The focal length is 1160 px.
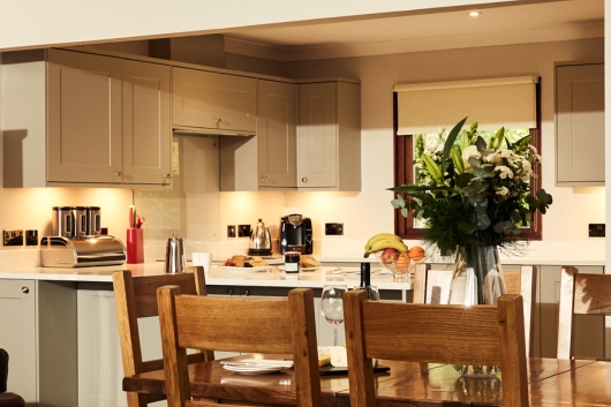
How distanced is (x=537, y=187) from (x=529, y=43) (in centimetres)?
98

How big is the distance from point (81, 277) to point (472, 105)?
327cm

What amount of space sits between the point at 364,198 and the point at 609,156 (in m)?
4.10

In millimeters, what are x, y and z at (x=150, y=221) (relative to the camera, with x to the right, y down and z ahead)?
(-986, 119, 7430)

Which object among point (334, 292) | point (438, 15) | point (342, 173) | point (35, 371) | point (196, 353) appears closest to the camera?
point (334, 292)

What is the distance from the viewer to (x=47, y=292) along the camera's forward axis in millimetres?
5886

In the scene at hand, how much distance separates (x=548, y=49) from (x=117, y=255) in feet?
10.5

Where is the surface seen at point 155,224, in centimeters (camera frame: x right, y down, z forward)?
(-96, 13, 747)

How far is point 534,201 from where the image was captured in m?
2.89

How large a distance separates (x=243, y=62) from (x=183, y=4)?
9.39ft

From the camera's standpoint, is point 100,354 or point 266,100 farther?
point 266,100

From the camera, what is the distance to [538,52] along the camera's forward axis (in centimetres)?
773

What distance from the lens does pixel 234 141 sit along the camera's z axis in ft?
26.4

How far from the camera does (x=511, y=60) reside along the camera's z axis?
25.8 feet

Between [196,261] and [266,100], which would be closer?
[196,261]

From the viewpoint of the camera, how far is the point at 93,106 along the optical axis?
21.0 ft

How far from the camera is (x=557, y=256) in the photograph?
281 inches

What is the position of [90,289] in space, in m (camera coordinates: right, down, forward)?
(-1.10, 0.44, 5.98)

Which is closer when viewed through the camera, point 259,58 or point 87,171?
point 87,171

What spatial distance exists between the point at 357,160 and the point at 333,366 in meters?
5.38

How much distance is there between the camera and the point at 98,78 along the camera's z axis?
6439mm

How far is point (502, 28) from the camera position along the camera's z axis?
7556 mm

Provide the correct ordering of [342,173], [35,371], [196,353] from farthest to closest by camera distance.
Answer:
[342,173] > [35,371] > [196,353]
